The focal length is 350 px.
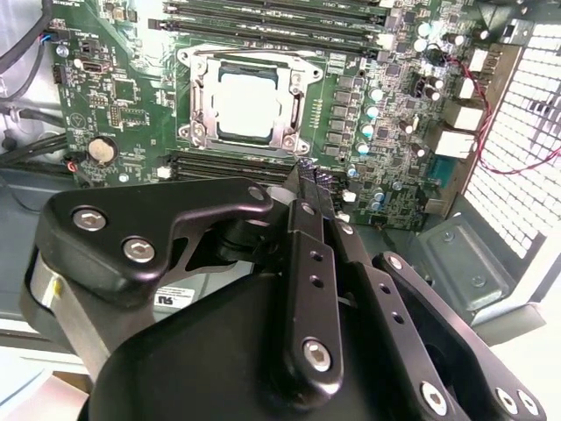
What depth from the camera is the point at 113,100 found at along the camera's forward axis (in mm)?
262

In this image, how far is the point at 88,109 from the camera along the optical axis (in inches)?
10.47

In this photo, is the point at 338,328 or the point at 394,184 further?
the point at 394,184

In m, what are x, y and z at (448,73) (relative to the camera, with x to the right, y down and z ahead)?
(0.118, -0.095, 0.241)

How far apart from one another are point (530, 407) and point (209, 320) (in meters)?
0.071

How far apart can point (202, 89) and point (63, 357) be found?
0.188 metres

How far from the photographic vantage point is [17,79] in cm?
27.1

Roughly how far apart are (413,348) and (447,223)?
0.195 metres

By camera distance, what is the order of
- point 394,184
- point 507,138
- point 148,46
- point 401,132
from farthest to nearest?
point 394,184
point 401,132
point 148,46
point 507,138

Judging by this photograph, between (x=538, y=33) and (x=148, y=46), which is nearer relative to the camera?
(x=538, y=33)

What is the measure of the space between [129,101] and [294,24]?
5.26 inches

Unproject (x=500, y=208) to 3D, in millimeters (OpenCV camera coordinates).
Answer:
(133, 0, 207)

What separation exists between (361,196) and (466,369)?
8.55 inches

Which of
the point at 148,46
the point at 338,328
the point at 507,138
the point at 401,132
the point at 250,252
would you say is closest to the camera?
the point at 338,328

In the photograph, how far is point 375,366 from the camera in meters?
0.073

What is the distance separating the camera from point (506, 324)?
170mm

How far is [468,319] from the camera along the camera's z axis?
0.181 m

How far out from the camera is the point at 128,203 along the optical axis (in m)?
0.082

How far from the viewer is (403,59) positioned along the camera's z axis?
0.787ft

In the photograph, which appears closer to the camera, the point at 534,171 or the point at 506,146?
the point at 534,171

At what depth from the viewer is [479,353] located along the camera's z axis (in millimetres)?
84

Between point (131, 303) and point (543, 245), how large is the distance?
170 millimetres

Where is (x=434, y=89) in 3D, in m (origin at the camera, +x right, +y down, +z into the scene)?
(0.109, -0.083, 0.242)
